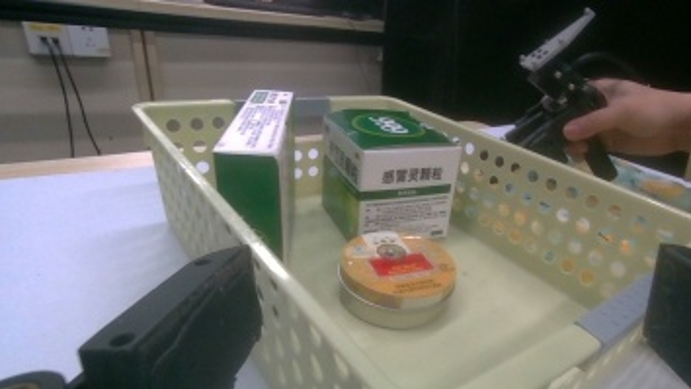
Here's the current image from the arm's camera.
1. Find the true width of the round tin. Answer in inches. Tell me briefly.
My estimate is 2.6in.
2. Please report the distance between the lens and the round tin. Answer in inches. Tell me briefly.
9.4in from the camera.
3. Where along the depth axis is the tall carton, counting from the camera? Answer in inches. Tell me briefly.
The tall carton sits about 7.6in away.
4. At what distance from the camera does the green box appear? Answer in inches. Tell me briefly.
The depth is 11.1in.
